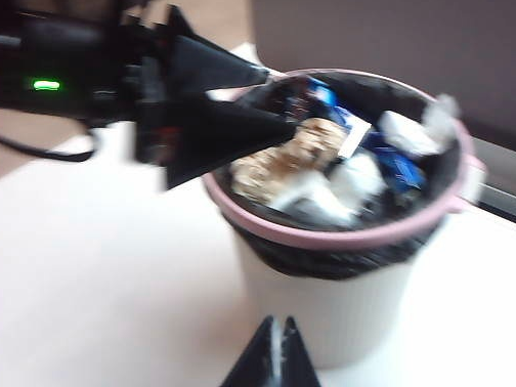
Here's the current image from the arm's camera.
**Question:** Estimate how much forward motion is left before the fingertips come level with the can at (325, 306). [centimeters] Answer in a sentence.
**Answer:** Measured along the approach axis, the fingertips are short of the can at (325, 306) by 22.1 cm.

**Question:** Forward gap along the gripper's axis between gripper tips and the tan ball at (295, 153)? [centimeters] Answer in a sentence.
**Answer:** The axial distance from the jaws to the tan ball at (295, 153) is 27.8 cm.

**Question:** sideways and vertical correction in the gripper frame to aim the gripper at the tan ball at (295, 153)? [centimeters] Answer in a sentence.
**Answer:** The sideways and vertical offset from the gripper's axis to the tan ball at (295, 153) is 1.9 cm to the left and 14.1 cm down.

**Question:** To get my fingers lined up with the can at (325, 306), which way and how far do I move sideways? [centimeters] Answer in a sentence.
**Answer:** To line the gripper up with the can at (325, 306), it needs to move 0.9 cm to the right.

